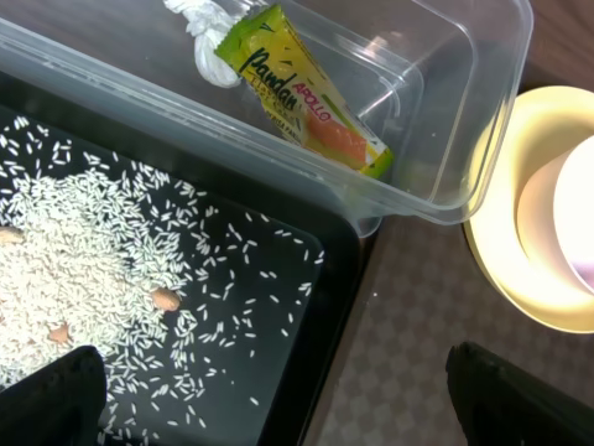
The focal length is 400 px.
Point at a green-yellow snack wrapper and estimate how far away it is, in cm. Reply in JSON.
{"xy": [264, 51], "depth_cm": 23.0}
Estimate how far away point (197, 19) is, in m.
0.255
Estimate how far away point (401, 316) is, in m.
0.283
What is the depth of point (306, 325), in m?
0.267
